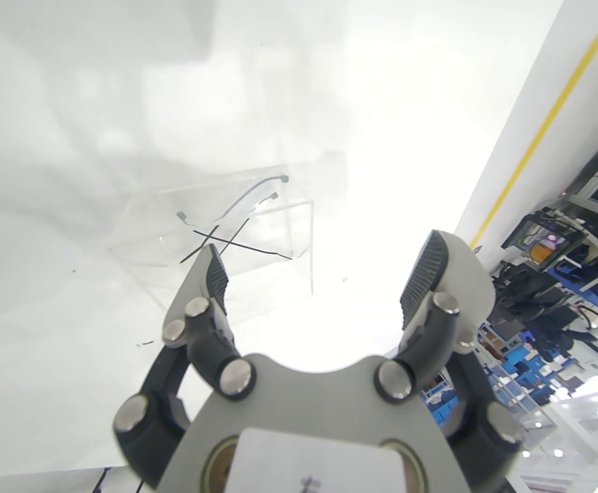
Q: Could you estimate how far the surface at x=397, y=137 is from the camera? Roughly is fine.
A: 0.17 m.
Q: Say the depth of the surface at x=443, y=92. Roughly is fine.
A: 0.16 m.
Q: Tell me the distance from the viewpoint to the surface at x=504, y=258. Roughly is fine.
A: 2.72 m.
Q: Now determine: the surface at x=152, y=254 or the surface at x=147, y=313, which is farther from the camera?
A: The surface at x=147, y=313.
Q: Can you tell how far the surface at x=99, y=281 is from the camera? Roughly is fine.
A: 0.14 m.
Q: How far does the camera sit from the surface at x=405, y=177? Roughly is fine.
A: 0.20 m.
